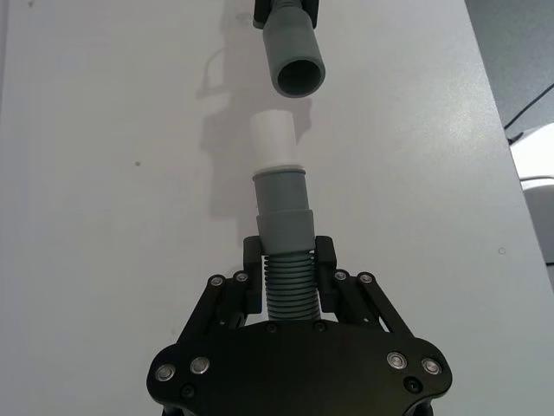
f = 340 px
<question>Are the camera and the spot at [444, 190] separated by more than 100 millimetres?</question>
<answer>Yes.</answer>
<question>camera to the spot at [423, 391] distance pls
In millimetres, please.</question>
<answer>91</answer>
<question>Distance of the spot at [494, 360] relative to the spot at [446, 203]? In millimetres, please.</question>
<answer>101</answer>
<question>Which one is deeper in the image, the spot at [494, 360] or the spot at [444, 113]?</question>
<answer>spot at [444, 113]</answer>
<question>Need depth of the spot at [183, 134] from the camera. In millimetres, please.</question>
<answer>268</answer>
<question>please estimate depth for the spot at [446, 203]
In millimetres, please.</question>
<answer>235</answer>
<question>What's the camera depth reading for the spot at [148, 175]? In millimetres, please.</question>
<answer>257</answer>
